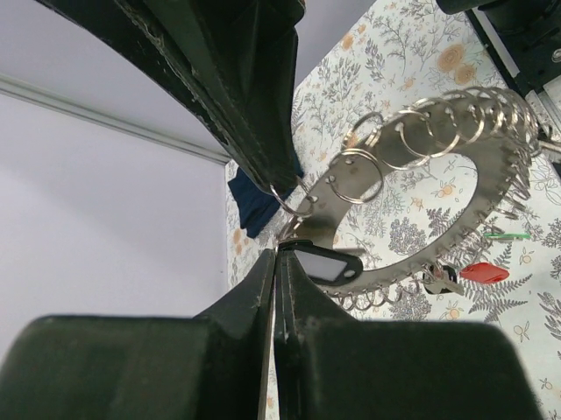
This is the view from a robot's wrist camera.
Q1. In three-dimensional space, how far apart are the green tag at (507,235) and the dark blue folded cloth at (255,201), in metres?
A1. Best guess: 0.524 metres.

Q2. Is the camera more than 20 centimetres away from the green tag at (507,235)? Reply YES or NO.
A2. YES

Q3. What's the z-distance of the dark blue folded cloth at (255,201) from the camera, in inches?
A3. Close to 30.9 inches.

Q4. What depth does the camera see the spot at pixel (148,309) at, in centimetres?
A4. Somewhere near 75.3 centimetres.

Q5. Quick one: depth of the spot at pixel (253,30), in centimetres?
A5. Maybe 13.7 centimetres.

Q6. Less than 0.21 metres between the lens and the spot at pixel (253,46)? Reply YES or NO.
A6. YES

